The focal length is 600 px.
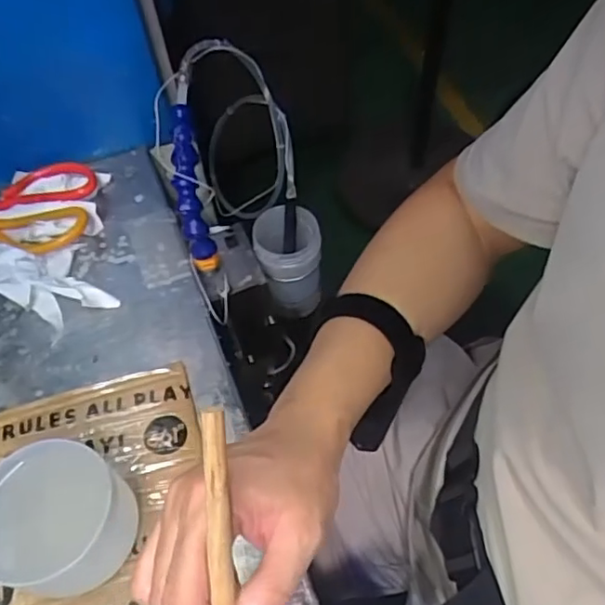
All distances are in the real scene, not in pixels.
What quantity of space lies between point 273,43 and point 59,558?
0.959 metres

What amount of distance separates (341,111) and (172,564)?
1.289 metres

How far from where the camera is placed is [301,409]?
0.336 m

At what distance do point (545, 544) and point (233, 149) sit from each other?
4.658 ft

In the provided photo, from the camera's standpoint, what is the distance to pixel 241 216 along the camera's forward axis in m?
0.777

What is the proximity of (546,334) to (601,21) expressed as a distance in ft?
0.514

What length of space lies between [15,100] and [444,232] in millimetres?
447

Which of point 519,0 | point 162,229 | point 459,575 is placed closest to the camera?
point 459,575

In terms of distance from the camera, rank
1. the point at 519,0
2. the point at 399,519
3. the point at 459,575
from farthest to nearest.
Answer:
the point at 519,0
the point at 399,519
the point at 459,575

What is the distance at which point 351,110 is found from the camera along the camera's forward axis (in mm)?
1443

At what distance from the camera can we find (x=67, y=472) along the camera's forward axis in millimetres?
399

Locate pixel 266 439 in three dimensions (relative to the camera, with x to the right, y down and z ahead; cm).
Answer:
(-1.9, 7.1, 31.4)

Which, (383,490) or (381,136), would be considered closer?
(383,490)

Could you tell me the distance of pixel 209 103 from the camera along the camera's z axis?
2.280ft

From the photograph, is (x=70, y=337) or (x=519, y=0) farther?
(x=519, y=0)

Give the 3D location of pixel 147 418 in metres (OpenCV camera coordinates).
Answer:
(-0.125, 0.094, 0.487)

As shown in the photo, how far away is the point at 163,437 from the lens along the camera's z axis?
481mm

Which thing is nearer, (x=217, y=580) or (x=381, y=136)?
(x=217, y=580)

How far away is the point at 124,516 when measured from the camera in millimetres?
447

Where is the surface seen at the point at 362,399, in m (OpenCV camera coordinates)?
(0.035, 0.057, 0.351)

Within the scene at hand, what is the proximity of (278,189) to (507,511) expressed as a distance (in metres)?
0.489

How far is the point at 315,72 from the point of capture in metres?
1.247

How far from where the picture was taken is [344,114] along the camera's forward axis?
1433 mm
